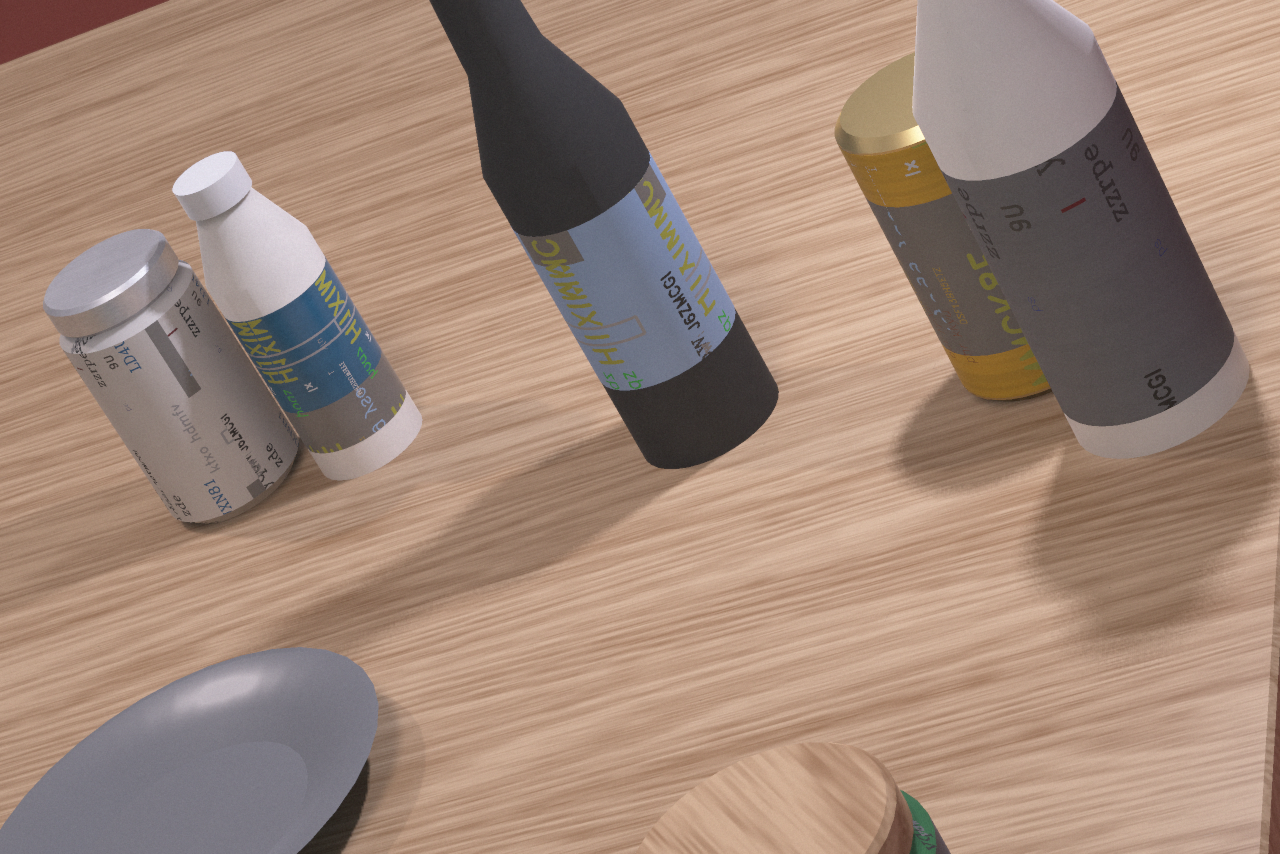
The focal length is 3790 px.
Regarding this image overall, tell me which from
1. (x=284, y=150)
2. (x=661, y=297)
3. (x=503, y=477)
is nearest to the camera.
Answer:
(x=661, y=297)

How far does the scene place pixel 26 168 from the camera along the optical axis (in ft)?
6.82

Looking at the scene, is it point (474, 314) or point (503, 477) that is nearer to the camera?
point (503, 477)

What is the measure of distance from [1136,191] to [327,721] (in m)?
0.37

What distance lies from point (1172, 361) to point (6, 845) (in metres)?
0.48

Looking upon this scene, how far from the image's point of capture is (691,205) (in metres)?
1.66

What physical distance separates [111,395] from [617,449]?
0.23 metres

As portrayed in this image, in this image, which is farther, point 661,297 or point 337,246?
point 337,246

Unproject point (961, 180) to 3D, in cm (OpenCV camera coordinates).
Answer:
(11.0, -8.4, 129.3)

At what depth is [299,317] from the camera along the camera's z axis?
1.56 meters

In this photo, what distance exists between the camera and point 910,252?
1377 millimetres

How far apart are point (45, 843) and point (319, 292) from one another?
0.26m

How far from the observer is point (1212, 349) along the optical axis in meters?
1.33

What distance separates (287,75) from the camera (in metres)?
2.01

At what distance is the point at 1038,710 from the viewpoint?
1245mm

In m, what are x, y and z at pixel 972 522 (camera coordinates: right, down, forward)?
(0.119, 0.034, 1.354)

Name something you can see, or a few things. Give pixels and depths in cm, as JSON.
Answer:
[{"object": "bottle", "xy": [297, 322], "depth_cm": 156.4}]

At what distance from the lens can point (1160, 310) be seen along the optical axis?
4.298ft
